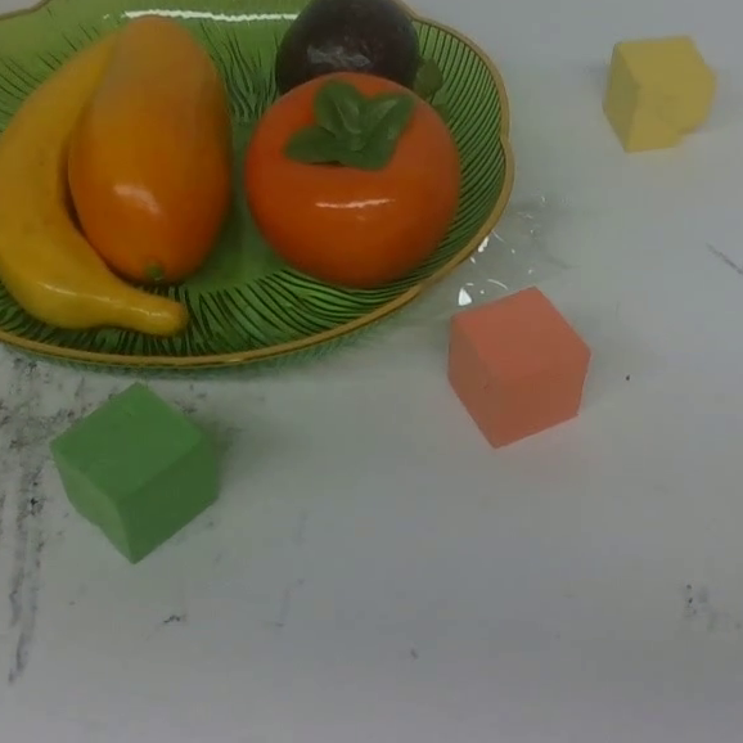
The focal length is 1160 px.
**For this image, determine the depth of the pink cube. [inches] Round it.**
Roughly 16 in.

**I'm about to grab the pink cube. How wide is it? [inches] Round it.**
roughly 2 in

